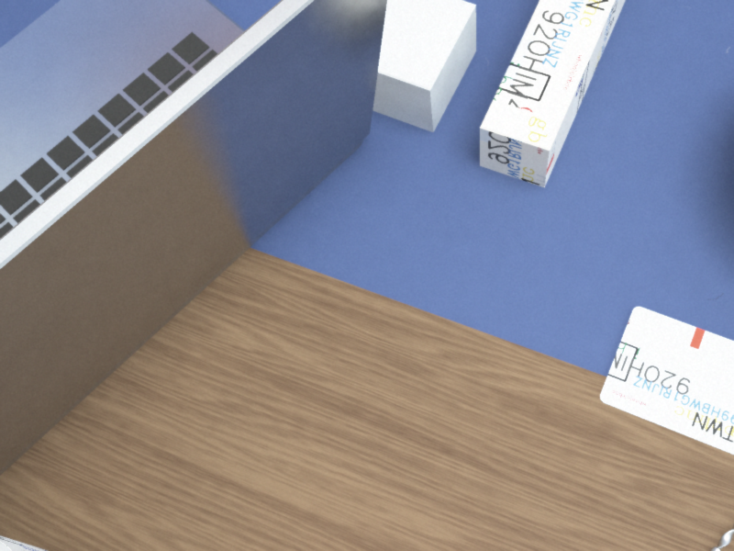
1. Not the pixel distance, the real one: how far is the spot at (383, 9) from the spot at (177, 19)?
Best guess: 21.5 cm.
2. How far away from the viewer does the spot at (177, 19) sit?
The camera is 57.0 cm from the spot at (177, 19).
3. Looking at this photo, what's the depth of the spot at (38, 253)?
I'd estimate 32.1 cm.
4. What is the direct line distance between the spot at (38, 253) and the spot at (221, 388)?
Close to 18.3 cm.
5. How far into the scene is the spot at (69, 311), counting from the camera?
Roughly 38.3 cm from the viewpoint.
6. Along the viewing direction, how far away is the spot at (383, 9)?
39.7 cm.
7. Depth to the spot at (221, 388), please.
Looks like 48.8 cm.
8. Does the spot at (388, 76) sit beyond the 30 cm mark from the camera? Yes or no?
Yes
